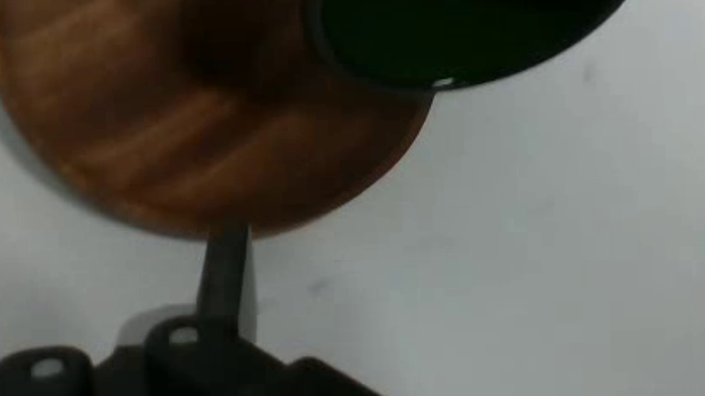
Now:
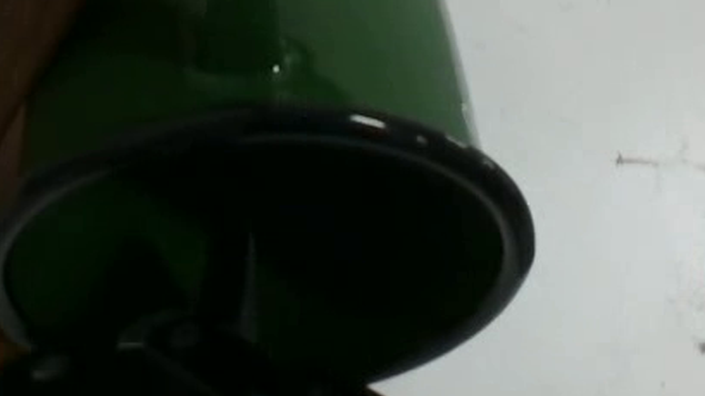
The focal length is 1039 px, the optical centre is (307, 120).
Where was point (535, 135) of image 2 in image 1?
out of view
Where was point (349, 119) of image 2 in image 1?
out of view
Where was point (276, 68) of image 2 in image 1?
out of view
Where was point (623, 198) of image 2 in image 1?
out of view
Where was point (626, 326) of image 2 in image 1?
out of view
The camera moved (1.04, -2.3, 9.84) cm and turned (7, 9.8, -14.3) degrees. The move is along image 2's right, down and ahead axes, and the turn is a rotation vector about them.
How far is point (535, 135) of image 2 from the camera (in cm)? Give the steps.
Same point in image 1: out of view, so can't triangulate
Depth ≈ 35.6 cm
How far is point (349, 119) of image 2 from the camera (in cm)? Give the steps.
Same point in image 1: out of view, so can't triangulate
Depth ≈ 14.5 cm
